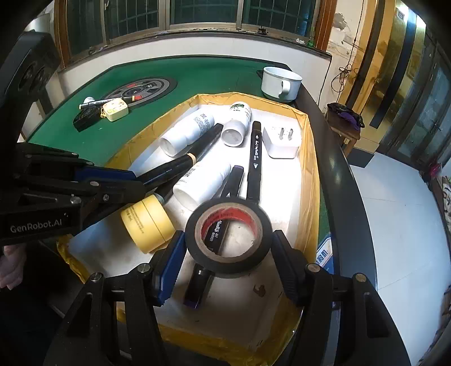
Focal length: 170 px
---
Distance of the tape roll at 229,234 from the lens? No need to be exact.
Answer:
Somewhere near 15cm.
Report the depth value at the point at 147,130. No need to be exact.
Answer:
Somewhere near 19cm.
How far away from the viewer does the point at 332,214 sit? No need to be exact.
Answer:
About 18cm from the camera.
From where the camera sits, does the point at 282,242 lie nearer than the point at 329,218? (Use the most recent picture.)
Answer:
yes
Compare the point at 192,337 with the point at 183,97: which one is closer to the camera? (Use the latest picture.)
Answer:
The point at 192,337 is in front.
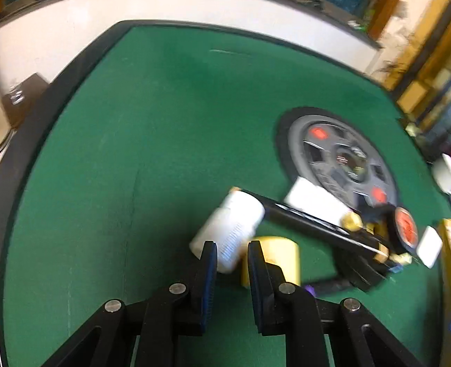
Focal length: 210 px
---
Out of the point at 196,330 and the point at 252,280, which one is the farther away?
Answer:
Farther: the point at 252,280
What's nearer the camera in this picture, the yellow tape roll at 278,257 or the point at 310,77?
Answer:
Going with the yellow tape roll at 278,257.
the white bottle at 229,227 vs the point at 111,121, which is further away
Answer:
The point at 111,121 sits farther back.
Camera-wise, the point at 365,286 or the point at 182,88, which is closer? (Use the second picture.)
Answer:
The point at 365,286 sits closer.
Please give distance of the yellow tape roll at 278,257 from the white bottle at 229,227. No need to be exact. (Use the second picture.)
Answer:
About 4cm apart.
